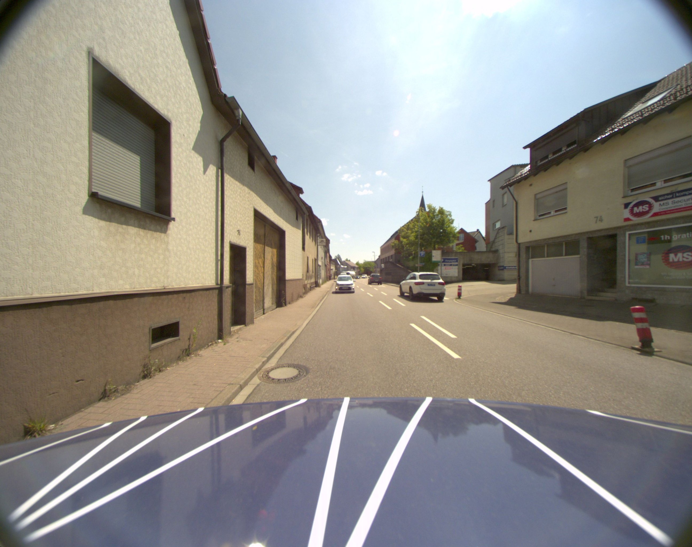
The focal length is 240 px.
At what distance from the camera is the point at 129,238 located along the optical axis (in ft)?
10.2

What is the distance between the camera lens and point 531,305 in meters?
12.2

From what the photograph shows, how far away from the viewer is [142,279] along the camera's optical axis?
329cm

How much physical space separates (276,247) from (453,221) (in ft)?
90.0

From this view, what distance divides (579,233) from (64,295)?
55.0 ft

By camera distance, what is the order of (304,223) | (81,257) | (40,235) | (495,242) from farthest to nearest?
(495,242)
(304,223)
(81,257)
(40,235)

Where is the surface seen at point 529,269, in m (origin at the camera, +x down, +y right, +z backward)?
(-0.38, 11.04, -14.73)

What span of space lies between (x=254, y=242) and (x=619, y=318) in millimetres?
12852

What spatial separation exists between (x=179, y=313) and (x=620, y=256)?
1543 cm

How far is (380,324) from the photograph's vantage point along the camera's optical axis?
828 cm

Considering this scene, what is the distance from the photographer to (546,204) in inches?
530

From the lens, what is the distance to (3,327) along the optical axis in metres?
1.92

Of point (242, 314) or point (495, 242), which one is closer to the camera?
point (242, 314)

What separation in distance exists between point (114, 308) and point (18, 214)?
1.19 meters

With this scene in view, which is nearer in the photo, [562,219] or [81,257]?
[81,257]

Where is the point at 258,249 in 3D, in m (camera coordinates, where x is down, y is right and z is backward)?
(-0.93, -3.08, -8.42)

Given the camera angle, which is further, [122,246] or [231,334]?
[231,334]

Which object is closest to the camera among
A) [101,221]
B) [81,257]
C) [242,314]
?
[81,257]

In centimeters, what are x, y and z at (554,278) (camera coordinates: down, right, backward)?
(11, 1121, -1312)

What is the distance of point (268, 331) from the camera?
690 cm

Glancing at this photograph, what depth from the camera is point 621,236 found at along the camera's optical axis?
33.1ft

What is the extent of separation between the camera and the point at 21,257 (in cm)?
208

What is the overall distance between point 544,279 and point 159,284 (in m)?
17.2
